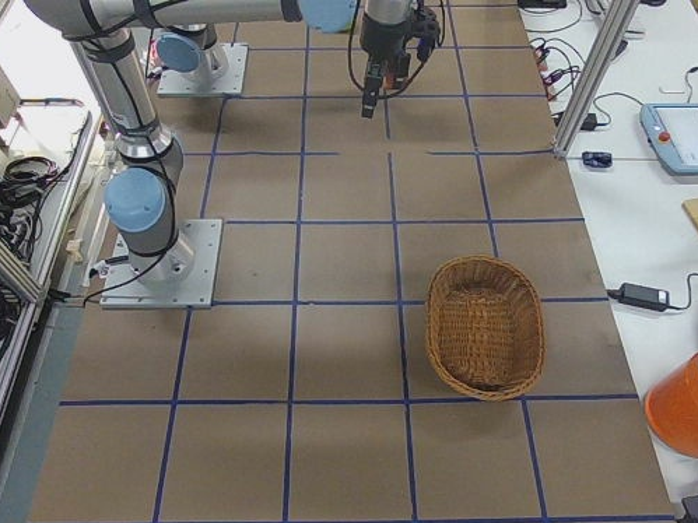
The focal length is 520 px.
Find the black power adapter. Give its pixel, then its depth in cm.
(627, 292), 126.3 cm
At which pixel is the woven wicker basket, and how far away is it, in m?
(486, 327), 1.126 m
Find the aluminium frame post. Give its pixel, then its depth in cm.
(616, 30), 110.1 cm
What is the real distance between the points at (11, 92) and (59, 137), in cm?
25.7
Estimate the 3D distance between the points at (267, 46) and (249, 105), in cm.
29.4
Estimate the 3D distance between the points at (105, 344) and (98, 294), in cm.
13.7
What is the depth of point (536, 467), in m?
0.993
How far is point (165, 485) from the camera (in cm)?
98.0
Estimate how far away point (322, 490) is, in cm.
97.8
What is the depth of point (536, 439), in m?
1.021
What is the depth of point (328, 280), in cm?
121.7
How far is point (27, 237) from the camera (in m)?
2.093
